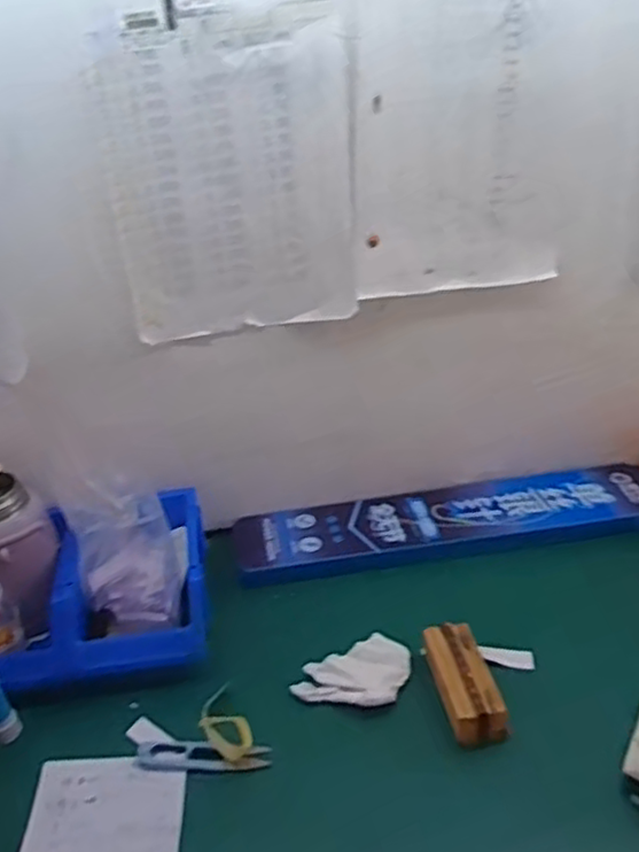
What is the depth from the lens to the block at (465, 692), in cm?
57.6
